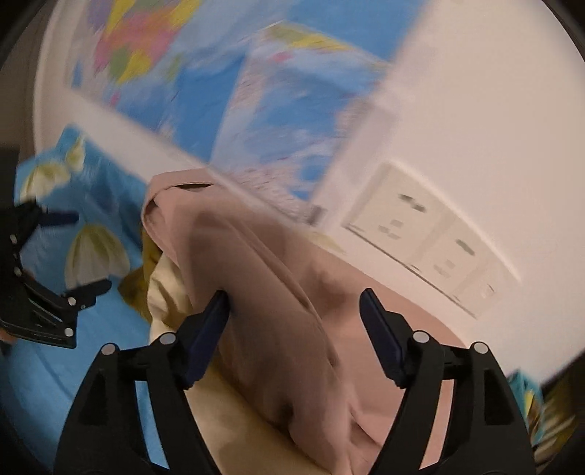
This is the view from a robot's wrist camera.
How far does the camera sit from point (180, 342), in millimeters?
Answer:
Approx. 70 mm.
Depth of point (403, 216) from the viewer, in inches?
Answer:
Approx. 7.9 in.
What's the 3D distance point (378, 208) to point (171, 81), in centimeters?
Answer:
Approx. 30.3 cm.
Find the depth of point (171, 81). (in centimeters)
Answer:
Approx. 21.3 cm.
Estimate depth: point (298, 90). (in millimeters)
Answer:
Approx. 184 mm.
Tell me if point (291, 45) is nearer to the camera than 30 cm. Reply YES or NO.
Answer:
YES.
